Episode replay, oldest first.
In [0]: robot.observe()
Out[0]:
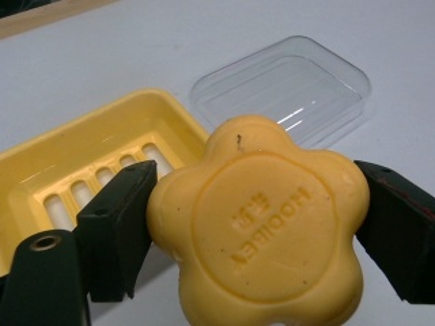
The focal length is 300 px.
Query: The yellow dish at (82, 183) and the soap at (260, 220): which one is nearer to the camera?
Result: the soap
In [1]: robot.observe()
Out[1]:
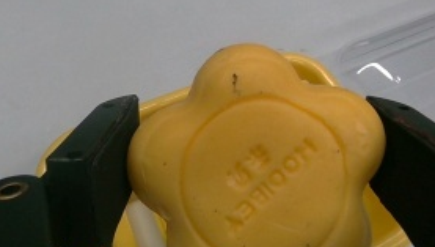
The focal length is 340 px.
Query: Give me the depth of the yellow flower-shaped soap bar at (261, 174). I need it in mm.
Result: 67 mm
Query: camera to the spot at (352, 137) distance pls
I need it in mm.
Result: 71 mm
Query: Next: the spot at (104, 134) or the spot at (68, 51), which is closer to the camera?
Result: the spot at (104, 134)
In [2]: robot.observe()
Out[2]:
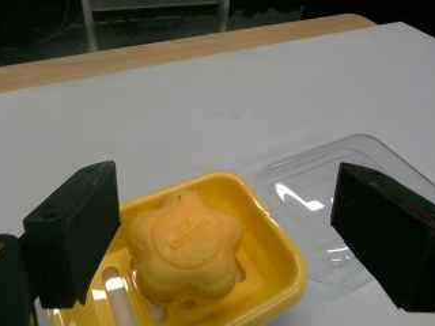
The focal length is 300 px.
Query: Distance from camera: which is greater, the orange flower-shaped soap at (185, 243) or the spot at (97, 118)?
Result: the spot at (97, 118)
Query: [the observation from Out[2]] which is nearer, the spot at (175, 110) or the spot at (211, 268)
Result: the spot at (211, 268)
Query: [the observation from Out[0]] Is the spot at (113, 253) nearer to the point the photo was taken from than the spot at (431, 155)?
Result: yes
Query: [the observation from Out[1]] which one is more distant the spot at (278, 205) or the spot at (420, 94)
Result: the spot at (420, 94)
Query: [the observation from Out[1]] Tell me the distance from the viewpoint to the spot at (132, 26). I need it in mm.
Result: 206 mm
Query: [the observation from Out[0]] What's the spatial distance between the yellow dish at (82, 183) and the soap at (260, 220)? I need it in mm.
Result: 165 mm
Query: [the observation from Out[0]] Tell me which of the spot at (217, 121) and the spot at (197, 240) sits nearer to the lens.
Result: the spot at (197, 240)
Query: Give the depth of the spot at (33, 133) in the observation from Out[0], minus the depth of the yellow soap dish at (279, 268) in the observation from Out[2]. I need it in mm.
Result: 60 mm
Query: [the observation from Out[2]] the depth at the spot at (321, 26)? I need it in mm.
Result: 530 mm
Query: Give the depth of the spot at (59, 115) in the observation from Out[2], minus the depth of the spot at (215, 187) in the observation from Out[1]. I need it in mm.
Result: 205 mm
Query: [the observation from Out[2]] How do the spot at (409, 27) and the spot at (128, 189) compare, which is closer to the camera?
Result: the spot at (128, 189)
